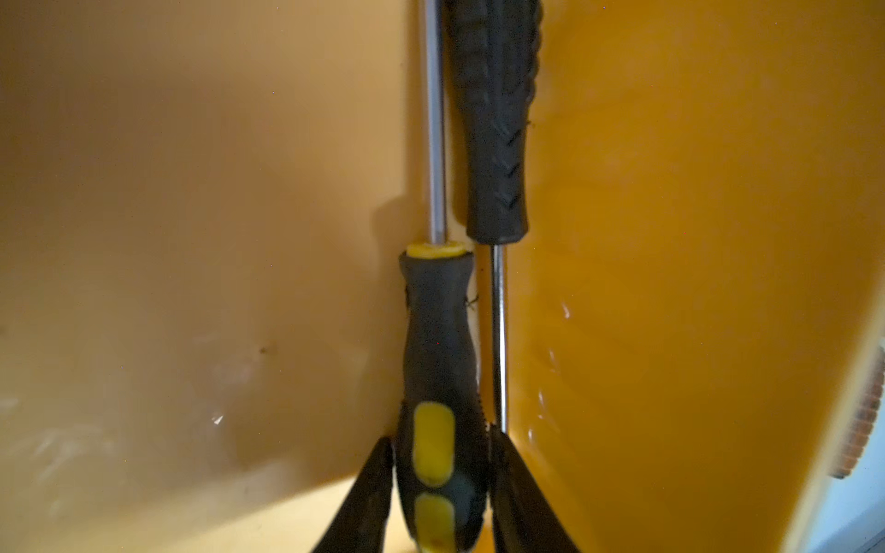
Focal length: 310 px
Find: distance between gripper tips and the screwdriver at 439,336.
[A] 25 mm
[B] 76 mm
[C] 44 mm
[C]
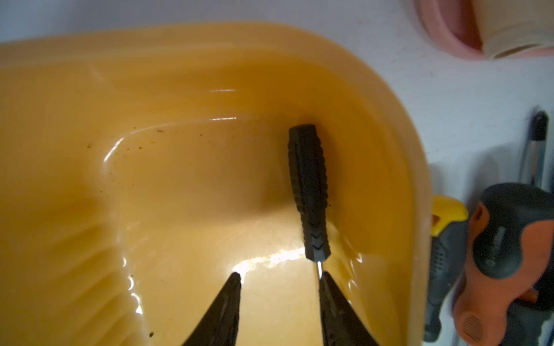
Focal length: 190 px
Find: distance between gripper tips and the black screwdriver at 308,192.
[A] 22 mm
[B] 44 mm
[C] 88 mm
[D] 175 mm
[B]
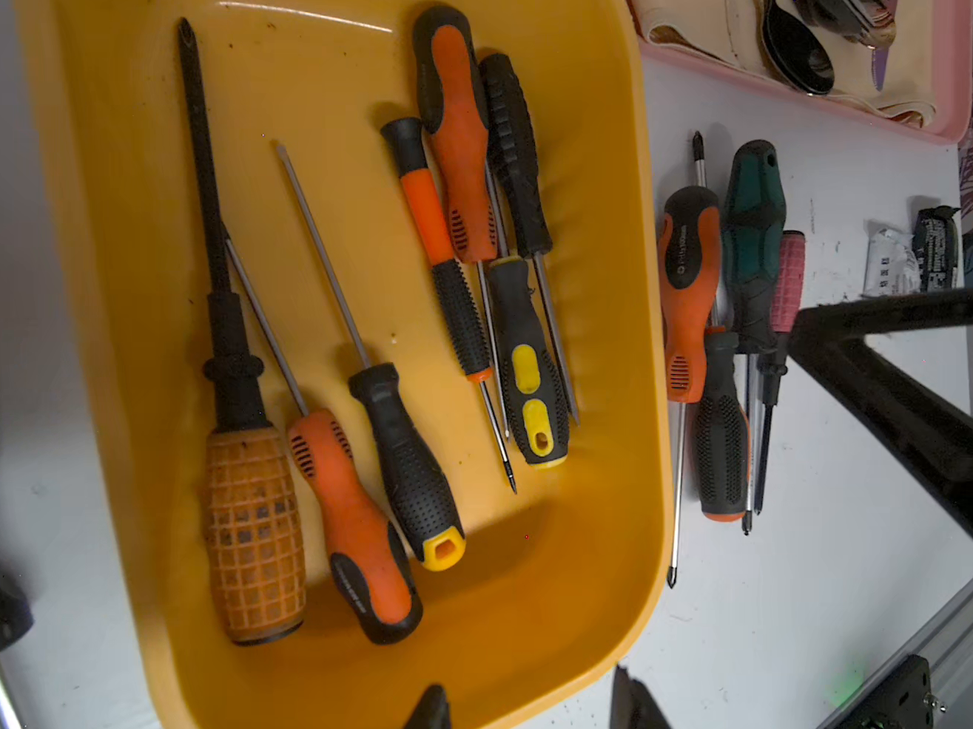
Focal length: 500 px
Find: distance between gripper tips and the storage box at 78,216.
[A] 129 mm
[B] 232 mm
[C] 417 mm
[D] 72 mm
[A]
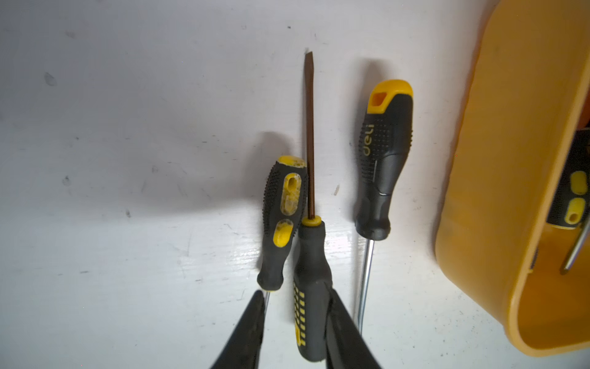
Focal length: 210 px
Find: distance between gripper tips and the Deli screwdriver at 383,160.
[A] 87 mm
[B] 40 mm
[A]
